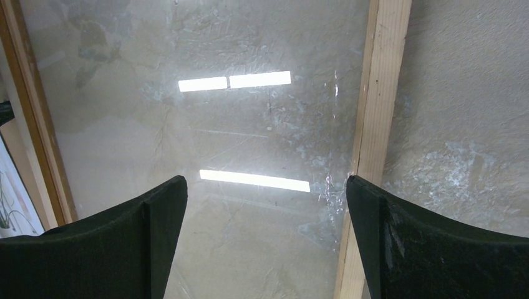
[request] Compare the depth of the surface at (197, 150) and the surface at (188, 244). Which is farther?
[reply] The surface at (188, 244).
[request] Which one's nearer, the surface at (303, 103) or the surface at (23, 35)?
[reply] The surface at (303, 103).
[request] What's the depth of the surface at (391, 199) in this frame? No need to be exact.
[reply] 11cm.
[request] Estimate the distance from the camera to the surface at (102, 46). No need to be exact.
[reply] 22cm.
